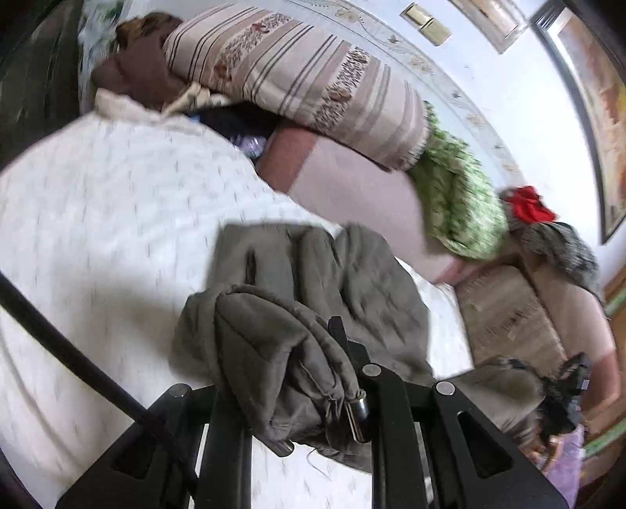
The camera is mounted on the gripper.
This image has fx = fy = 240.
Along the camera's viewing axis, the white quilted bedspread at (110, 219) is 28.1 cm out.
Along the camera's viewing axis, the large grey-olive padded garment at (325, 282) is 33.3 cm out.
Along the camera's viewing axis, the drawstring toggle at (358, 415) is 6.5 cm out.
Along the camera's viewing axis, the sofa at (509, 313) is 62.2 cm out.
